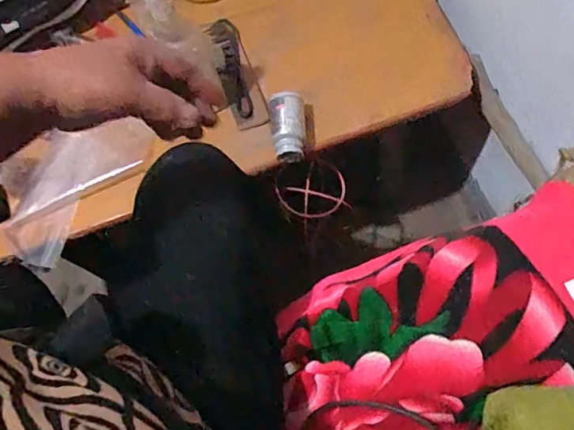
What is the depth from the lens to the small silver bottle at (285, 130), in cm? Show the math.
Opposite edges: (284, 91), (292, 161)
Real span across the line of sight: about 10.3 cm
Span in the image = sqrt((292 - 284)^2 + (161 - 91)^2) = 70 px
Focal length: about 500 px
Distance from the camera = focal length * real span / span in the image = 500 * 10.3 / 70 = 73.6 cm
